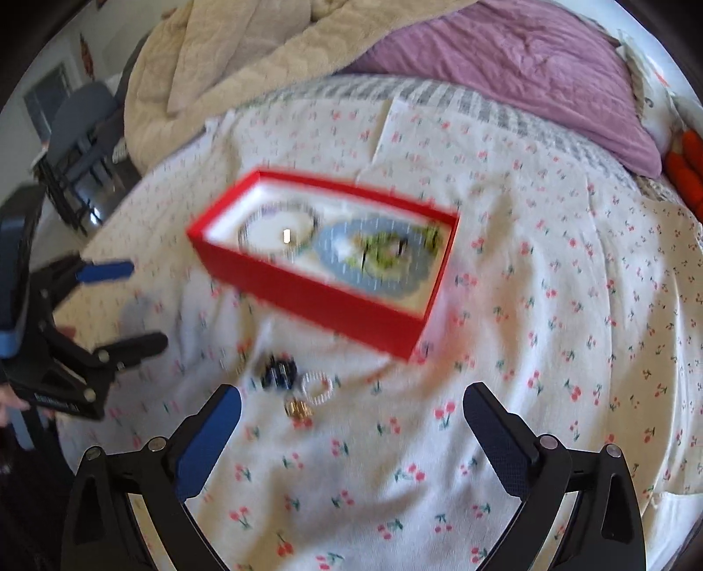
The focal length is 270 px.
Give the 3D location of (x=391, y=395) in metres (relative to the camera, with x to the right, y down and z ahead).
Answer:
(0.024, 0.053, 0.160)

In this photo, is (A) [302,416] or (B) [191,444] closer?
(B) [191,444]

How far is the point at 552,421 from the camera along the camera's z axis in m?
0.136

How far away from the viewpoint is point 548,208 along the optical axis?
21.5 centimetres

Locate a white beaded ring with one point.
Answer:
(315, 387)

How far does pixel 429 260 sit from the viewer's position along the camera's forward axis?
164mm

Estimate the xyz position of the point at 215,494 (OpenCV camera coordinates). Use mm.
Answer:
(-90, 123, 131)

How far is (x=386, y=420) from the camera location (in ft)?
0.500

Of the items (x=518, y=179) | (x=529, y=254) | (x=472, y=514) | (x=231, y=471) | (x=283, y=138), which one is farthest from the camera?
(x=283, y=138)

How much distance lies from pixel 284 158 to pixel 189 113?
392 millimetres

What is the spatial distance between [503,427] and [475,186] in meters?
0.258

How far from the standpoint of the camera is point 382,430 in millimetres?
150

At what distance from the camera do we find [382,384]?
0.540ft

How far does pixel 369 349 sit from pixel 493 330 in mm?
89

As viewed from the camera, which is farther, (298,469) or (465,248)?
(465,248)

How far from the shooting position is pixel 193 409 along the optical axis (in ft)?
0.542

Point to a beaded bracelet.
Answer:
[277, 220]

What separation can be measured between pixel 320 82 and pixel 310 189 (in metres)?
0.401

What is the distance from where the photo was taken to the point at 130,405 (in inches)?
6.30
